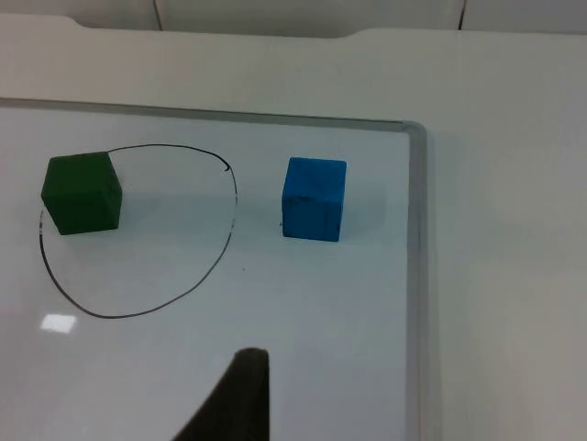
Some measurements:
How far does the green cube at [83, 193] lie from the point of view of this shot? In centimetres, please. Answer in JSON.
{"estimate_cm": 45.6}
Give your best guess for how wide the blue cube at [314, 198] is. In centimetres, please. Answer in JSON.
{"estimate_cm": 4.9}
